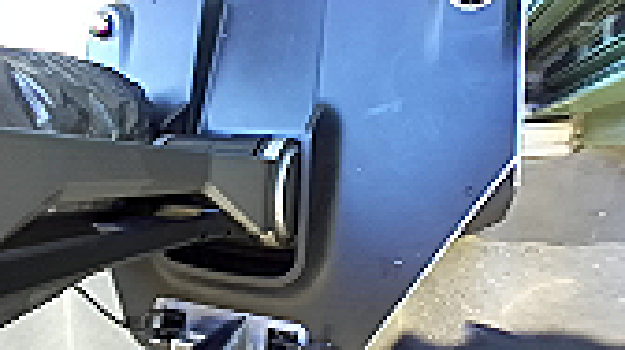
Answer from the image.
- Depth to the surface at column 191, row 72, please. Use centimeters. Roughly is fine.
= 49
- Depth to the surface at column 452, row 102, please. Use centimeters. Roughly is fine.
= 37
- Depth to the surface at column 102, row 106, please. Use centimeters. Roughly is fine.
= 35
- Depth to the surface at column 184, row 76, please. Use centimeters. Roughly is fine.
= 49
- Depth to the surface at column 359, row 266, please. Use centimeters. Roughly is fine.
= 38
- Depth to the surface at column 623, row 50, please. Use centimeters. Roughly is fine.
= 55
